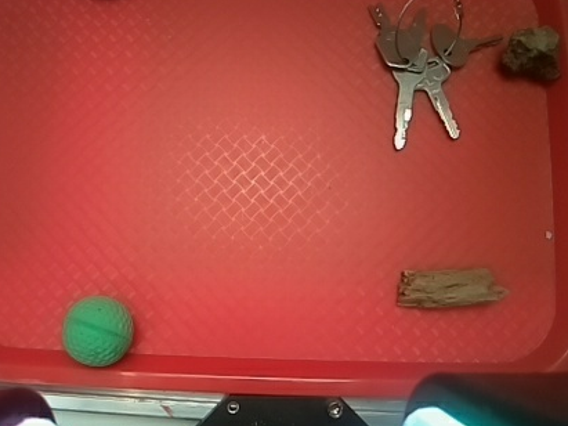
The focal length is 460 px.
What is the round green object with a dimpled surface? It looks like a small ball, similar to a golf ball.
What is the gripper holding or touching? The gripper doesn't appear to be holding anything.
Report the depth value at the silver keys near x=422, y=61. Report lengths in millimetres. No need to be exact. About 317 millimeters
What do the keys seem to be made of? They seem to be made of metal.
